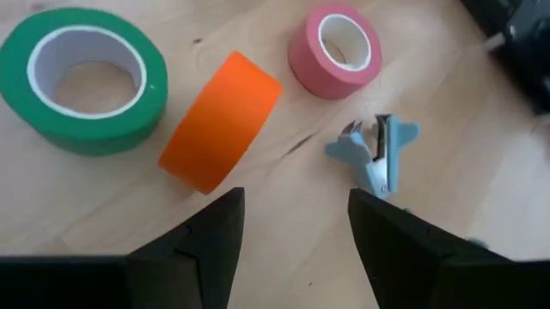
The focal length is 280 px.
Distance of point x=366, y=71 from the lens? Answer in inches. 7.2 inches
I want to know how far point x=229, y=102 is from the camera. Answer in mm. 99 millimetres
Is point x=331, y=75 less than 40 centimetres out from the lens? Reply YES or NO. YES
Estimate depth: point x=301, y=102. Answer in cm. 18.6 centimetres
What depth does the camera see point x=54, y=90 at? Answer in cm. 12.6 centimetres
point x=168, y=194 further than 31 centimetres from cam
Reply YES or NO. NO
